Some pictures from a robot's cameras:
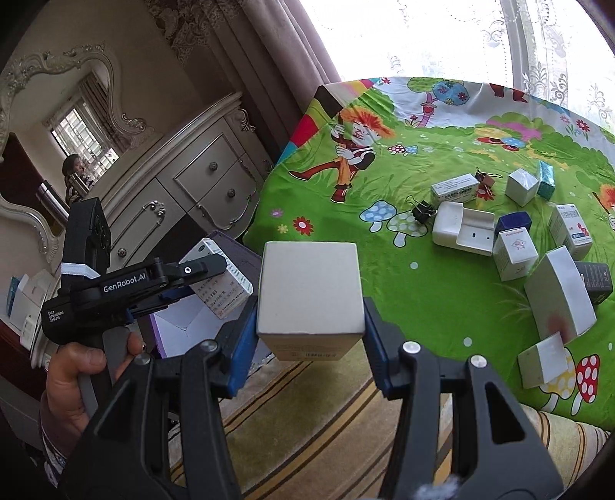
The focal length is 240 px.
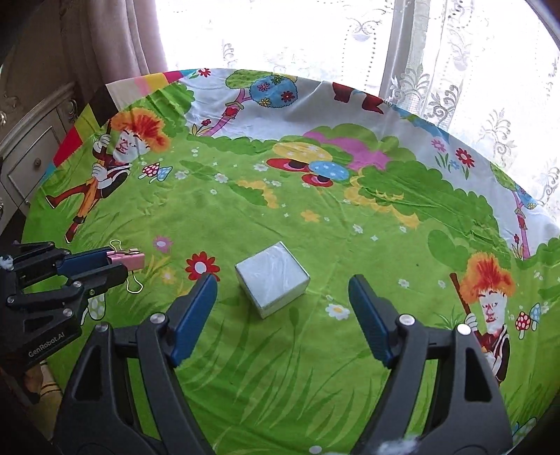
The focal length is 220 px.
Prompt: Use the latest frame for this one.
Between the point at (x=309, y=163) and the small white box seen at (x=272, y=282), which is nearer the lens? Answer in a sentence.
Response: In the comparison between the small white box seen at (x=272, y=282) and the point at (x=309, y=163), the closer to the camera is the small white box seen at (x=272, y=282).

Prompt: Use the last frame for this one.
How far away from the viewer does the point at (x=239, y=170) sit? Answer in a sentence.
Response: From where the picture was taken, the point at (x=239, y=170) is about 28.0 cm away.

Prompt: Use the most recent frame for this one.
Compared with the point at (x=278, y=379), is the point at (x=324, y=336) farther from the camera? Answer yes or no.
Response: yes

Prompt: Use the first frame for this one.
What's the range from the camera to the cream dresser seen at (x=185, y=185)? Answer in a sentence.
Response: The cream dresser seen at (x=185, y=185) has a depth from the camera of 59.2 cm.

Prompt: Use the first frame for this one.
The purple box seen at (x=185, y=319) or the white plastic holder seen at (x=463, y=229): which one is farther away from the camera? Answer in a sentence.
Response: Of the pair the purple box seen at (x=185, y=319) and the white plastic holder seen at (x=463, y=229), the one farther out is the purple box.

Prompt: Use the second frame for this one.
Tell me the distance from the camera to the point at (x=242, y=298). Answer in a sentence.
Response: Along the camera's viewing axis, the point at (x=242, y=298) is 17.4 cm out.

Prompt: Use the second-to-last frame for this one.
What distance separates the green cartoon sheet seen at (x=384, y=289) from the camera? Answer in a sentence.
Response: The depth of the green cartoon sheet seen at (x=384, y=289) is 26.1 cm.

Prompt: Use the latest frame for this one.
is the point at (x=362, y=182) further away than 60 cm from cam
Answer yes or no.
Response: no

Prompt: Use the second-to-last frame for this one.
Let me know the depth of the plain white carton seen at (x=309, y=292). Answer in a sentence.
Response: The distance between the lens and the plain white carton seen at (x=309, y=292) is 11.1 cm.

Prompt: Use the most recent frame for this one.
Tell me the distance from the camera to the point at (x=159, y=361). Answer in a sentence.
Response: The point at (x=159, y=361) is at a depth of 4.9 cm.

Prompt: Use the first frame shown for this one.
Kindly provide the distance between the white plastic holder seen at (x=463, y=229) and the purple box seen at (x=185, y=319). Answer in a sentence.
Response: In the real scene, the white plastic holder seen at (x=463, y=229) and the purple box seen at (x=185, y=319) are separated by 57.6 cm, point to point.

